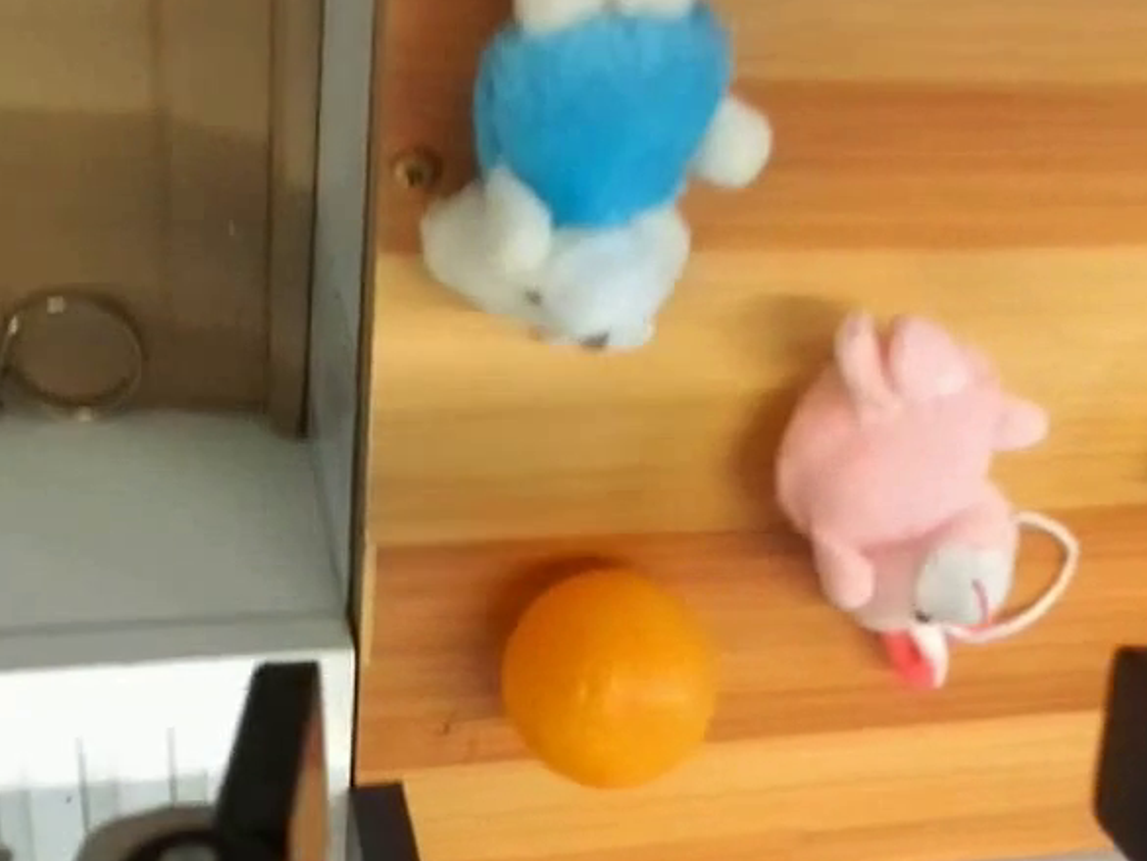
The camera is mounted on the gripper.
### the orange at (604, 677), width
A: 6.3 cm B: 4.2 cm
B: 4.2 cm

### Depth to the pink toy at (898, 452), please.
A: 26.8 cm B: 18.7 cm
A: 26.8 cm

### What distance is the wooden counter at (1095, 22) from the camera at?
A: 48.4 cm B: 12.7 cm C: 24.8 cm D: 94.4 cm
C: 24.8 cm

